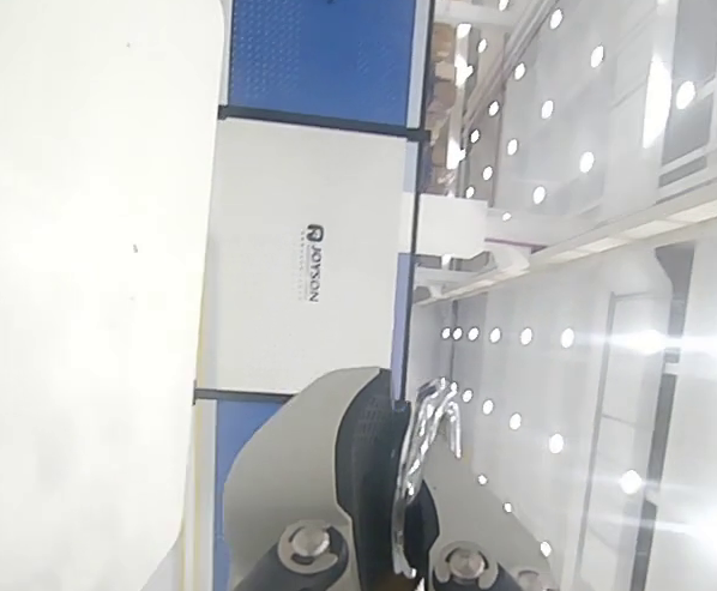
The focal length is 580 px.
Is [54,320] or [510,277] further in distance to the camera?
[510,277]

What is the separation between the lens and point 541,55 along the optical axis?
21.638 feet

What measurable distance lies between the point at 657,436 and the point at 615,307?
52.76 inches

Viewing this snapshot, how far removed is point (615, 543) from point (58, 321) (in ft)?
18.847

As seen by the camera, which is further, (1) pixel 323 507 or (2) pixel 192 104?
(2) pixel 192 104

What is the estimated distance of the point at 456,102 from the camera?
23.549 ft

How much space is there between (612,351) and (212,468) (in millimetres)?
4056

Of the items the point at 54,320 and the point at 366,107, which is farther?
the point at 366,107

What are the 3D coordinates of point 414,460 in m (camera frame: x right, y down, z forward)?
(0.011, 0.034, 0.115)

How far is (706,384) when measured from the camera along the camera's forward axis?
14.292ft

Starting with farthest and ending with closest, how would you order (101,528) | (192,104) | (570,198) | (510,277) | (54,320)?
1. (510,277)
2. (570,198)
3. (192,104)
4. (101,528)
5. (54,320)

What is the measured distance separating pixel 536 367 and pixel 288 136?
4.441 meters

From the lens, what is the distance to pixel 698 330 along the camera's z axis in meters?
4.539

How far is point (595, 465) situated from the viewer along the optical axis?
17.546ft

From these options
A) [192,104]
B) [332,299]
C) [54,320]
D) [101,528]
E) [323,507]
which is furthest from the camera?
[332,299]

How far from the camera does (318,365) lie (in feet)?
9.444

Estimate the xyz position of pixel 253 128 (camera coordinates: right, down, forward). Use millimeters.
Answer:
(-484, -762, 2952)

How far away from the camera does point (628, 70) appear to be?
17.360ft

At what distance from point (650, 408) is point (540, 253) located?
219.3 centimetres

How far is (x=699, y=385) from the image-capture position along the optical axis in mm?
4418

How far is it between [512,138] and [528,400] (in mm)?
3049

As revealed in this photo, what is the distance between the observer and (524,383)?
654.7cm

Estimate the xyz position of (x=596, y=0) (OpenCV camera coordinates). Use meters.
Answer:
(2.202, -2.708, 5.700)
